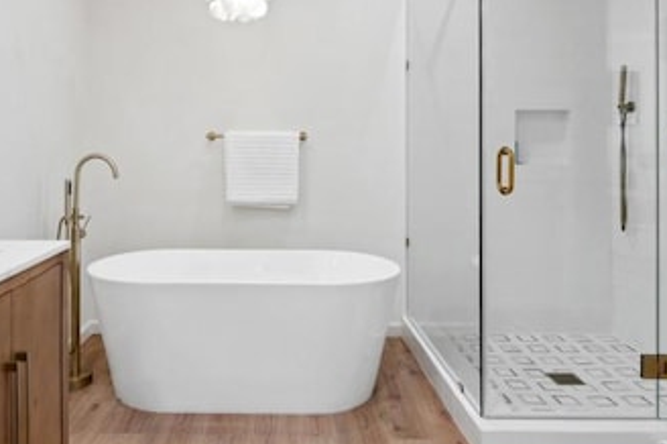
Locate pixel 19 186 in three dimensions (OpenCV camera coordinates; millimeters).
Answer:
(-1351, -152, 2443)

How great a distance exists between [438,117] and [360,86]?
676 mm

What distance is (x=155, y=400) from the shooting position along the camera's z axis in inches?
100

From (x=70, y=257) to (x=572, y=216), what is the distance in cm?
224

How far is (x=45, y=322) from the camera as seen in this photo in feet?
4.93

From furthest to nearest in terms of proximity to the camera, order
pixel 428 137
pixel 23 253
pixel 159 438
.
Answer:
pixel 428 137 → pixel 159 438 → pixel 23 253

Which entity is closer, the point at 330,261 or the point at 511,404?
the point at 511,404

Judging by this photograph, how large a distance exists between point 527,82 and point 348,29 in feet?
4.46

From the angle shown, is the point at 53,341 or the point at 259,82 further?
the point at 259,82

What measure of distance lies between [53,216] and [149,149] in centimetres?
75

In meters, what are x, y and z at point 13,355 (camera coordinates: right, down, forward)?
(-0.72, 0.30, 1.32)

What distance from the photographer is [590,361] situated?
2.60 meters

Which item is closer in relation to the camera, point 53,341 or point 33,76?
point 53,341

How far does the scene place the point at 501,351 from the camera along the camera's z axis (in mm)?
2494

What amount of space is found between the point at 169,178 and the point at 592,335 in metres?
2.25

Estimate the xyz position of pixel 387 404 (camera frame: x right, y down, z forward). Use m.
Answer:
(0.22, 0.77, 2.74)

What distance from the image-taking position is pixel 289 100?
3427 mm

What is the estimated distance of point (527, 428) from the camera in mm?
2299

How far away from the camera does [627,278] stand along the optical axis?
2.52m

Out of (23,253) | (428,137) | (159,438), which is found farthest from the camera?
(428,137)

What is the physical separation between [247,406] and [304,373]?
0.27 meters

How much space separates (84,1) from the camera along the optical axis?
3.15 m

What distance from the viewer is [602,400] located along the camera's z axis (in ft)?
8.18
